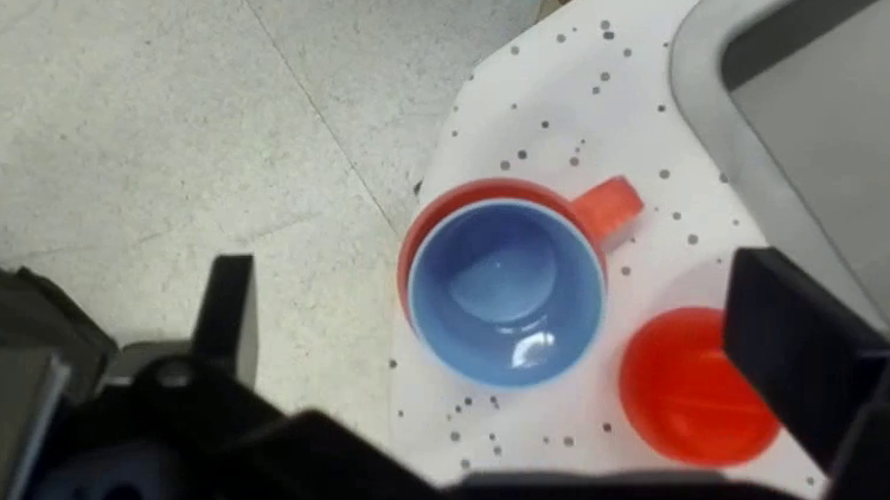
[request] What distance separates the orange cup at x=698, y=414 from the camera? A rough figure will do. Answer in a sentence.
[reply] The orange cup at x=698, y=414 appears at a camera distance of 25cm.
[request] Measure the width of the light blue cup at x=504, y=277 from the image. A rough figure will do. Answer in a sentence.
[reply] The estimated width of the light blue cup at x=504, y=277 is 6cm.
[request] how far the orange cup at x=698, y=414 from the light blue cup at x=504, y=277
A rough figure will do. Answer in a sentence.
[reply] A string stretched from the orange cup at x=698, y=414 to the light blue cup at x=504, y=277 would measure 7cm.
